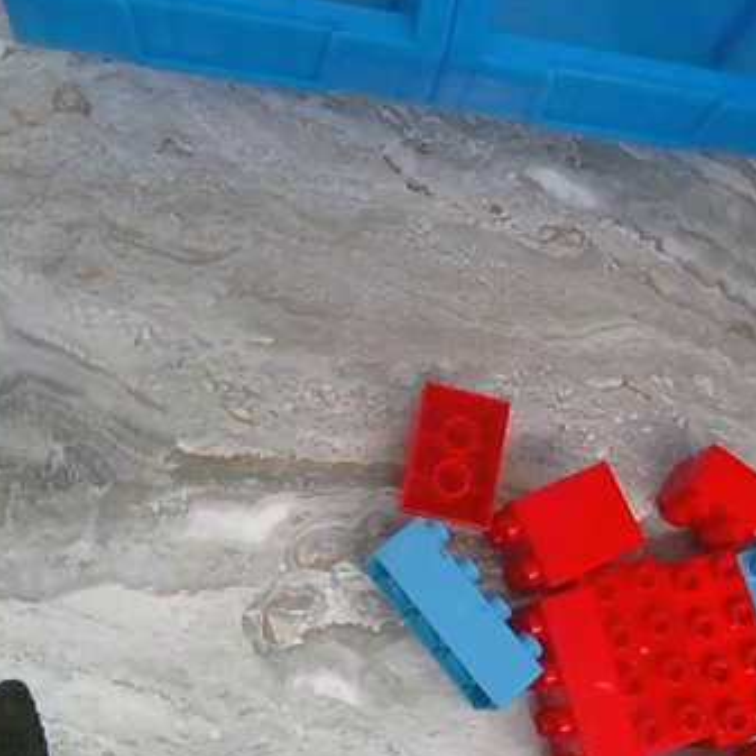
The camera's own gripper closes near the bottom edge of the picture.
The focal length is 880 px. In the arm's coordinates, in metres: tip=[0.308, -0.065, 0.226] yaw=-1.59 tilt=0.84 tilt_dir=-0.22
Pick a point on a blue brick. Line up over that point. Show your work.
Blue brick: pixel (431, 588)
Spot straight below the gripper: (319, 748)
Gap right in the picture ≈ 0.030 m
Gap up in the picture ≈ 0.048 m
Picture right, in the arm's axes = (cos(yaw), sin(yaw)) = (cos(-1.59), sin(-1.59)) = (-0.019, -1.000)
Picture up, in the arm's axes = (-sin(yaw), cos(yaw)) = (1.000, -0.019)
Move = gap right × picture right + gap up × picture up = 0.030 × (-0.019, -1.000) + 0.048 × (1.000, -0.019) = (0.047, -0.031) m
New position = tip + move = (0.308, -0.065) + (0.047, -0.031) = (0.355, -0.096) m
Distance to move = √(0.047² + (-0.031)²) = 0.056 m
Already lined up (within 0.02 m)? 0.056 ≥ 0.02, so no
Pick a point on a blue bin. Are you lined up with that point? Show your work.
Blue bin: pixel (660, 7)
Spot straight below the gripper: (319, 748)
Gap right in the picture ≈ 0.142 m
Gap up in the picture ≈ 0.332 m
Picture right, in the arm's axes = (cos(yaw), sin(yaw)) = (cos(-1.59), sin(-1.59)) = (-0.019, -1.000)
Picture up, in the arm's axes = (-sin(yaw), cos(yaw)) = (1.000, -0.019)
Move = gap right × picture right + gap up × picture up = 0.142 × (-0.019, -1.000) + 0.332 × (1.000, -0.019) = (0.329, -0.148) m
New position = tip + move = (0.308, -0.065) + (0.329, -0.148) = (0.637, -0.213) m
Distance to move = √(0.329² + (-0.148)²) = 0.361 m
Lined up (within 0.02 m)? 0.361 ≥ 0.02, so no
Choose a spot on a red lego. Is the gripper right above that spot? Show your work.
Red lego: pixel (456, 443)
Spot straight below the gripper: (319, 748)
Gap right in the picture ≈ 0.040 m
Gap up in the picture ≈ 0.100 m
Picture right, in the arm's axes = (cos(yaw), sin(yaw)) = (cos(-1.59), sin(-1.59)) = (-0.019, -1.000)
Picture up, in the arm's axes = (-sin(yaw), cos(yaw)) = (1.000, -0.019)
Move = gap right × picture right + gap up × picture up = 0.040 × (-0.019, -1.000) + 0.100 × (1.000, -0.019) = (0.099, -0.042) m
New position = tip + move = (0.308, -0.065) + (0.099, -0.042) = (0.407, -0.107) m
Distance to move = √(0.099² + (-0.042)²) = 0.108 m
Lined up (within 0.02 m)? 0.108 ≥ 0.02, so no
